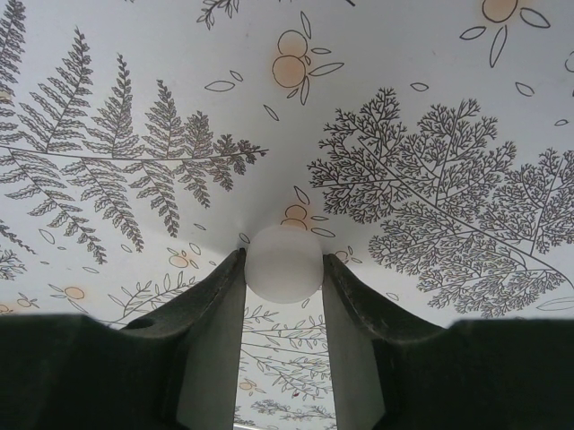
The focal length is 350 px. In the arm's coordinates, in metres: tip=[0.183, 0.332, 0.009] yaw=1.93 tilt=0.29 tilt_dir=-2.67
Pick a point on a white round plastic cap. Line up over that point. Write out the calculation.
White round plastic cap: at (283, 263)
Going straight down, the gripper lands at: (284, 258)
Gap right in the picture ≈ 0.000 m
Gap up in the picture ≈ 0.005 m
Picture right, in the arm's axes = (cos(yaw), sin(yaw)) = (cos(1.93), sin(1.93)) = (-0.352, 0.936)
Picture up, in the arm's axes = (-sin(yaw), cos(yaw)) = (-0.936, -0.352)
Move = gap right × picture right + gap up × picture up = 0.000 × (-0.352, 0.936) + 0.005 × (-0.936, -0.352) = (-0.005, -0.002) m
Target = tip + move = (0.183, 0.332) + (-0.005, -0.002) = (0.178, 0.330) m
Length of the move = √((-0.005)² + (-0.002)²) = 0.005 m
Lined up before the move (within 0.02 m)? 0.005 < 0.02, so yes
